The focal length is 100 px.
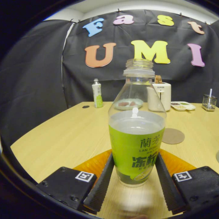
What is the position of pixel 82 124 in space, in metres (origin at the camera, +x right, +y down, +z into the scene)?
(-0.123, 0.073, 0.418)

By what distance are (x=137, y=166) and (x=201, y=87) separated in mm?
965

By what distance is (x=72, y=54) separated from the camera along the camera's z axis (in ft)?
2.555

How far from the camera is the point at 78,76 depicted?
0.837m

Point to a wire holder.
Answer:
[209, 102]

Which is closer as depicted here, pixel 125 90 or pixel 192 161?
pixel 125 90

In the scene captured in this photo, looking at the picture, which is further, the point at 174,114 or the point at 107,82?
the point at 107,82

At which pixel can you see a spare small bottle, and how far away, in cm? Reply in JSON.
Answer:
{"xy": [97, 93], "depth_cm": 61.0}

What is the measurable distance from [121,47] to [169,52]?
444 millimetres

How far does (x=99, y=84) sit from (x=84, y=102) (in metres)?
0.322

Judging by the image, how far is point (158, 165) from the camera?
0.090 metres

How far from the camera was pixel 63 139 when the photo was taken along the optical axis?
310 millimetres

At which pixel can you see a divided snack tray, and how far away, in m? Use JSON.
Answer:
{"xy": [182, 106], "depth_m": 0.464}

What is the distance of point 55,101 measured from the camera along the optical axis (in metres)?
0.823

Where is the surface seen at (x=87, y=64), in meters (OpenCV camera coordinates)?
(-0.227, -0.464, 0.810)

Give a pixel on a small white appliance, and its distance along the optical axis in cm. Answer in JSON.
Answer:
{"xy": [162, 95], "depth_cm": 43.3}

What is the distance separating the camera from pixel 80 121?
449mm

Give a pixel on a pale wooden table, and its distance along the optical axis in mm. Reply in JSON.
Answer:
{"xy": [66, 137], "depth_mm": 324}

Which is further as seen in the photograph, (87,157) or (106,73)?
(106,73)

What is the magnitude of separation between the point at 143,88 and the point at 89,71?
2.804 feet

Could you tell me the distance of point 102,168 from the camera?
9.0cm

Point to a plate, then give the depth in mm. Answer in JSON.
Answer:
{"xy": [127, 104], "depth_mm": 84}

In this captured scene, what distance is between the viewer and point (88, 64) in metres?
0.807
